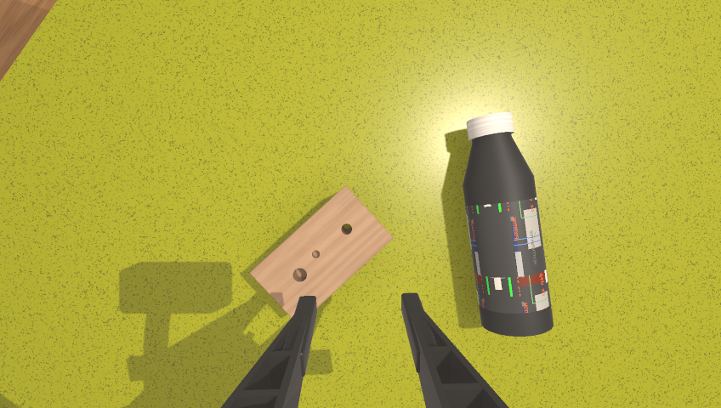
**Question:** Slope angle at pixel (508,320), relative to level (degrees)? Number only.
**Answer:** 35

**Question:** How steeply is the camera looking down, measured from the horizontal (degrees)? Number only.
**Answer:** 88

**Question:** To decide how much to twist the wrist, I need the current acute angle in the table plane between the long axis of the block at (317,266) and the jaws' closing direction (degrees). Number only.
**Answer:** 41

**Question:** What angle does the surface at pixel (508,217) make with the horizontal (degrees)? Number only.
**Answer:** 14

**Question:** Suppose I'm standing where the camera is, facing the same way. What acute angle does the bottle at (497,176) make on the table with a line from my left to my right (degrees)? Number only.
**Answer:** 82

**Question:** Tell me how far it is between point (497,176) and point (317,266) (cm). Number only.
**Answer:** 13

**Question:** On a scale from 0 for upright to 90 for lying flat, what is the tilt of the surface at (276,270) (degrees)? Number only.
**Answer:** 90

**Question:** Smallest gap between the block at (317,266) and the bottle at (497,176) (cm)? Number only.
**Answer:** 6

